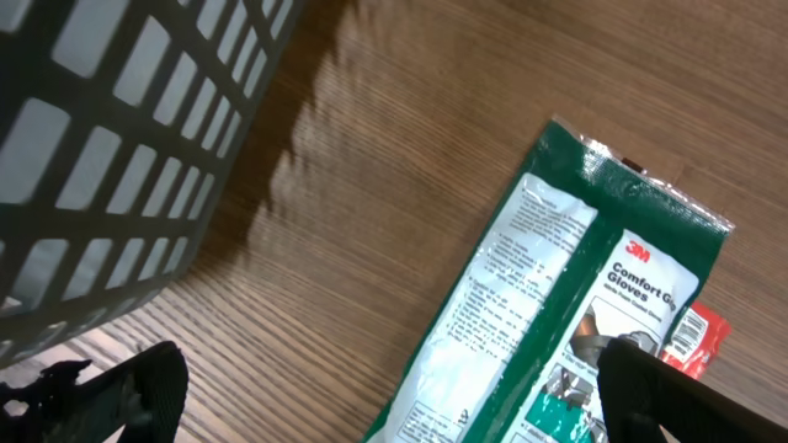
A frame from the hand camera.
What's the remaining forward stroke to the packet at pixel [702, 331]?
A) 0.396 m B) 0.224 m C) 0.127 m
C
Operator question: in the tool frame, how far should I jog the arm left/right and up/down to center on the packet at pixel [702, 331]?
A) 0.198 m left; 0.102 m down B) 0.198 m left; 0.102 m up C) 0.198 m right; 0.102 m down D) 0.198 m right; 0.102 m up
C
